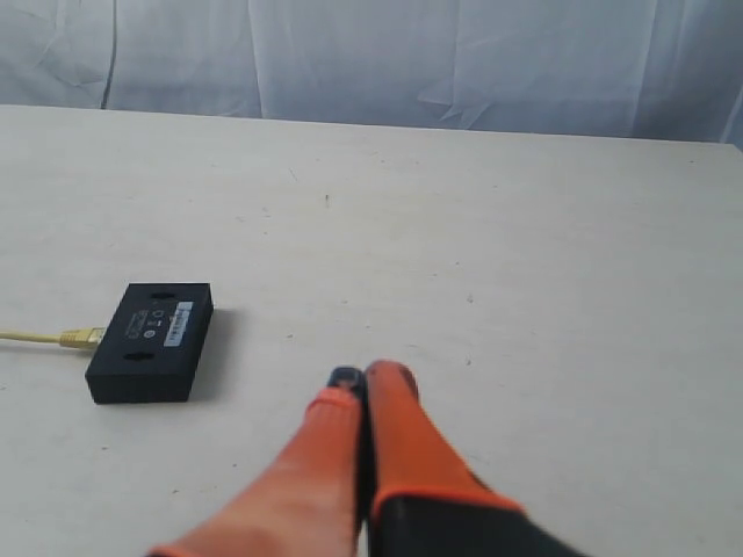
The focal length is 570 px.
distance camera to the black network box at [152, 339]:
336 millimetres.
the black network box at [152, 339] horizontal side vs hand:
Left.
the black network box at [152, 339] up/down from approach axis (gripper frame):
92 millimetres down.
